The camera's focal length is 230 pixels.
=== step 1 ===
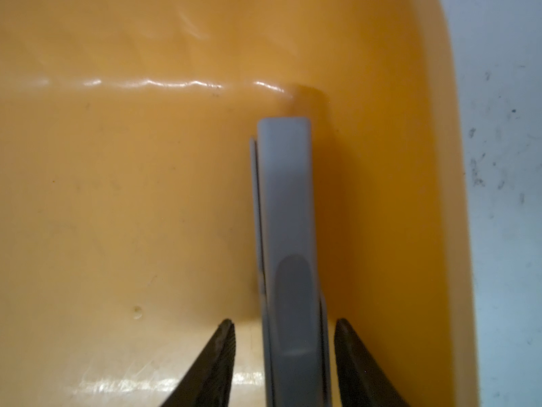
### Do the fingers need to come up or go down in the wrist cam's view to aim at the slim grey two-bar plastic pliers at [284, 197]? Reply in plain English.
It has to go up to point at the slim grey two-bar plastic pliers at [284, 197].

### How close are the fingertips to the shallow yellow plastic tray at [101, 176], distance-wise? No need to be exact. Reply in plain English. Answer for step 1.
It's 11 centimetres.

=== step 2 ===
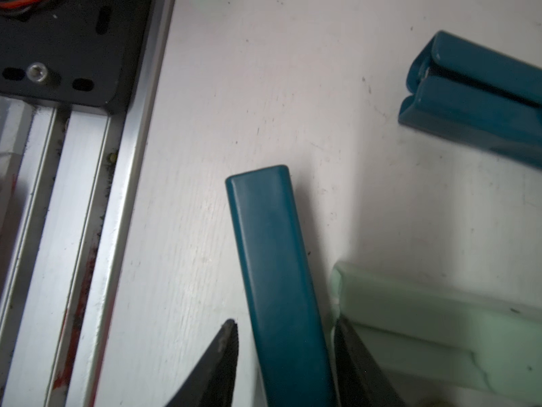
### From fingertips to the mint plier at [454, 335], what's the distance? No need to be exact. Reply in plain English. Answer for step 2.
The fingertips are 7 centimetres from the mint plier at [454, 335].

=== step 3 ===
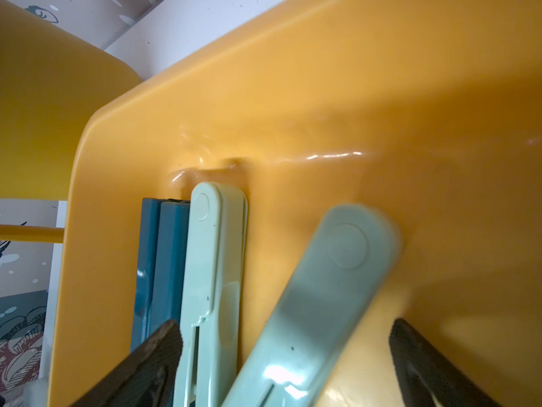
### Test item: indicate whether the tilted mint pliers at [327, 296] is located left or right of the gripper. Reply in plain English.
Right!

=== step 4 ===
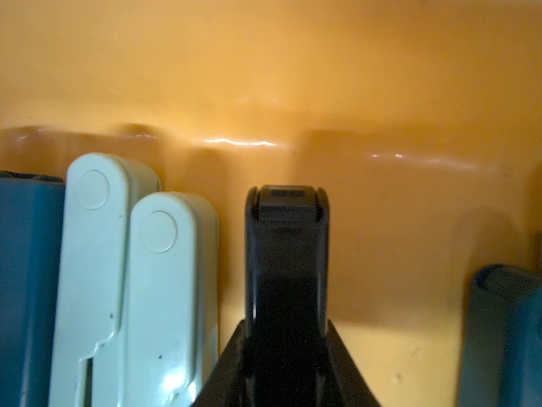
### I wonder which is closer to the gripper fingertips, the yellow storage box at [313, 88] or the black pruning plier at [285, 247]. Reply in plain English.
Go with the black pruning plier.

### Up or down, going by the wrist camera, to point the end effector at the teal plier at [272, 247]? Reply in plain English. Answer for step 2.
I'd say up.

